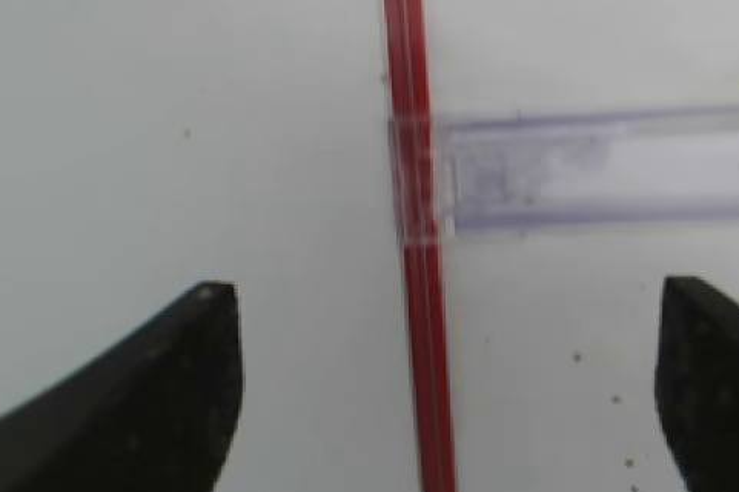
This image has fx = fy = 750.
**What's the distance between the gripper's fingertips and the red strip near (427, 268)? Give it in millimeters. Reply in plain English.**
Roughly 105 mm.

